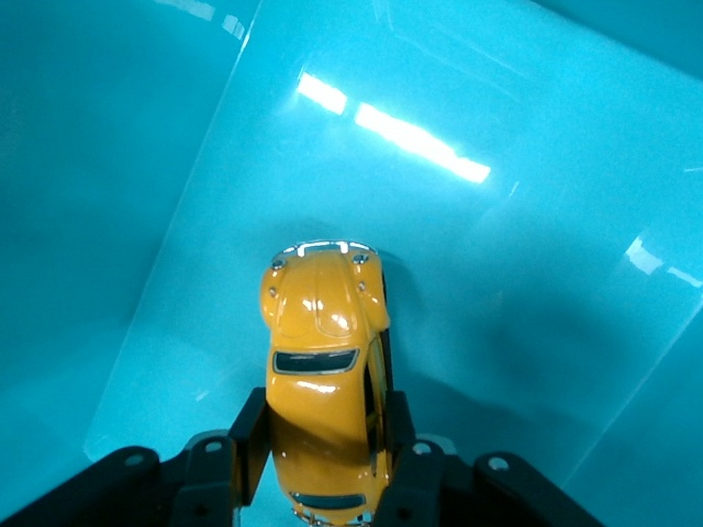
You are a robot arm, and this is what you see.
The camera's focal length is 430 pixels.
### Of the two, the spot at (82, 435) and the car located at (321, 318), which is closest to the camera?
car located at (321, 318)

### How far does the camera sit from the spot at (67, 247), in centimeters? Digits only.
15.6

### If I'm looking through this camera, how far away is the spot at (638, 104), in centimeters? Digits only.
16.2

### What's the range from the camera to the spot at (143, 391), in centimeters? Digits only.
22.6

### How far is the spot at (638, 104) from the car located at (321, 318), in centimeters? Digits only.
14.6

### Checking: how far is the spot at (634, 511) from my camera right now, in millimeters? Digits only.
184

